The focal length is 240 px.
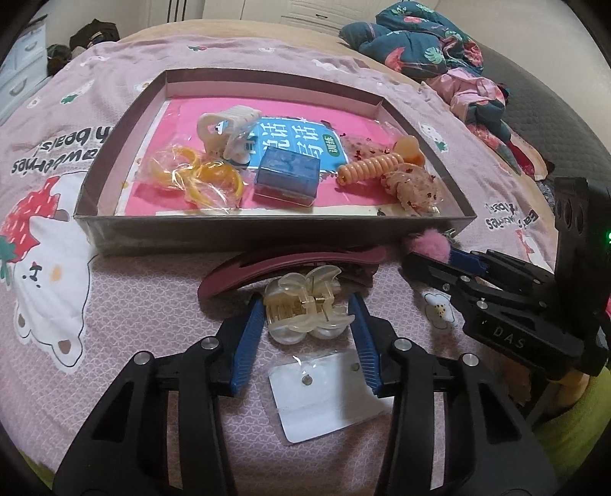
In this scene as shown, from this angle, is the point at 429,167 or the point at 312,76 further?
the point at 312,76

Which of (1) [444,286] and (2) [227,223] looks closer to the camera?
(2) [227,223]

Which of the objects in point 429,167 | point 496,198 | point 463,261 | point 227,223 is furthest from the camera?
point 496,198

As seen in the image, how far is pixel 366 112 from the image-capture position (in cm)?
30.2

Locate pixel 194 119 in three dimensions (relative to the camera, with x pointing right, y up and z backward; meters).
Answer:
(-0.115, 0.128, -0.199)

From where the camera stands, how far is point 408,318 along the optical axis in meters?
0.143

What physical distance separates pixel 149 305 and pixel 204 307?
1.24 inches

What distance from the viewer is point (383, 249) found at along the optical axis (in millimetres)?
142

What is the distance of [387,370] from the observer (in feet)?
0.219

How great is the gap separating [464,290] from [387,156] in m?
0.129

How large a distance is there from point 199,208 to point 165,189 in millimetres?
30

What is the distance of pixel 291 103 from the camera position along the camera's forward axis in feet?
0.868

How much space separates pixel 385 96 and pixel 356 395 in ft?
1.622

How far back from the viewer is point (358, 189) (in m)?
0.201

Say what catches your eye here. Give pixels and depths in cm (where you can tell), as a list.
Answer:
- blue case [288,177]: 15.3 cm
- maroon barrette [290,263]: 10.9 cm
- orange spiral tie [367,168]
- grey box [96,233]

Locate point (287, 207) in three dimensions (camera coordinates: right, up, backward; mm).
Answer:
(-13, 25, -167)

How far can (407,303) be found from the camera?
150mm

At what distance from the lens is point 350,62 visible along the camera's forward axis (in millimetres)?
443
